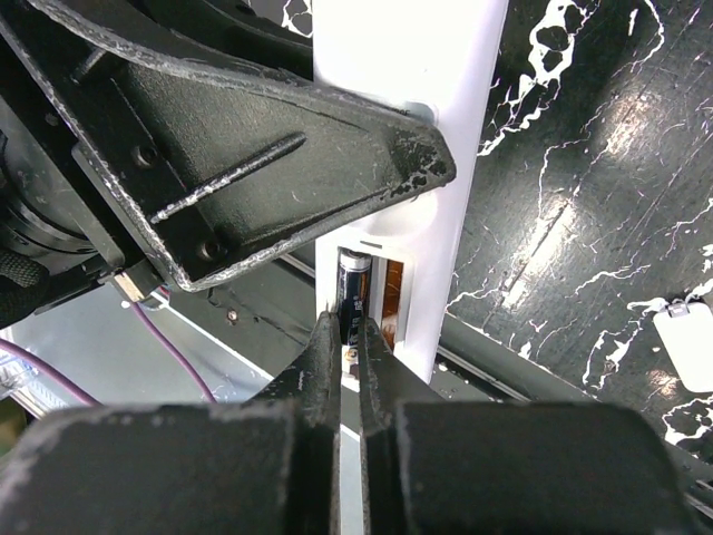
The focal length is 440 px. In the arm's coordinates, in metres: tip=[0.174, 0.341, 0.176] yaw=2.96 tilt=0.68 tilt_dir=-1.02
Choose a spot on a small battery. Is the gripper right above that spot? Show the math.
Small battery: pixel (354, 264)
Spot straight below the gripper: (478, 218)
Error right in the picture ≈ 0.006 m, after correcting for the viewing angle (in raw pixels, the point is left of the landing spot)
Error up in the picture ≈ 0.028 m, after correcting for the viewing angle (in raw pixels, the point is below the landing spot)
Picture right, in the arm's axes = (cos(yaw), sin(yaw)) = (cos(2.96), sin(2.96)) = (-0.984, 0.181)
Picture up, in the arm's axes = (-sin(yaw), cos(yaw)) = (-0.181, -0.984)
Move = error right × picture right + error up × picture up = 0.006 × (-0.984, 0.181) + 0.028 × (-0.181, -0.984) = (-0.011, -0.026) m
New position = tip + move = (0.174, 0.341) + (-0.011, -0.026) = (0.163, 0.315) m
Length of the move = √((-0.011)² + (-0.026)²) = 0.028 m
Lined up (within 0.02 m)? 0.028 ≥ 0.02, so no
